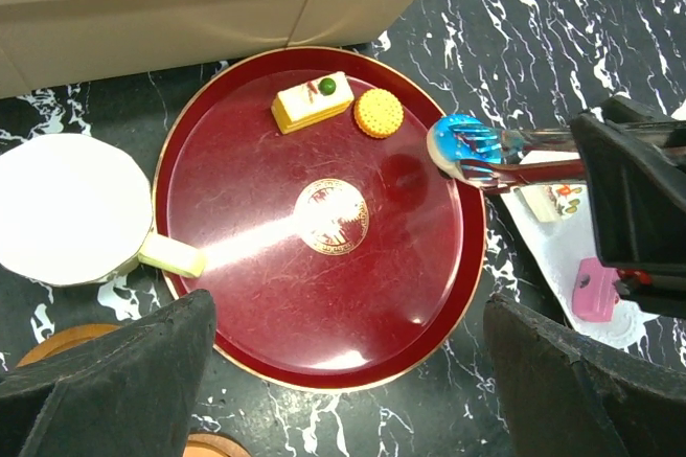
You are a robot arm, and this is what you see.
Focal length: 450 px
In this frame, does nudging the gripper right put more distance between it and the round yellow biscuit?
no
With respect to the gripper's fingertips, which is closer: the blue sprinkled doughnut or the yellow layered cake slice?
blue sprinkled doughnut
Getting the blue sprinkled doughnut to the dark-red tray at pixel (233, 198) means moving it which way on screen, right or left?
left
